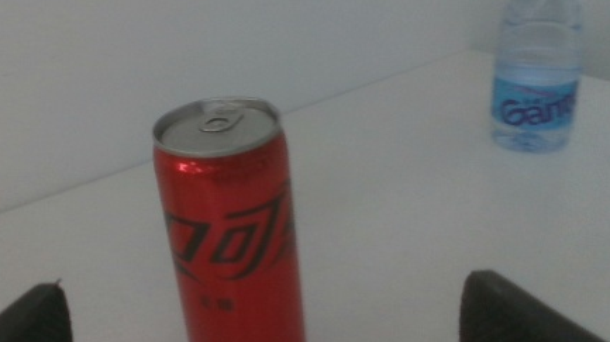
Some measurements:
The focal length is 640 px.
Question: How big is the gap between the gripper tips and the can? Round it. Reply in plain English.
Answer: It measures 13 cm.

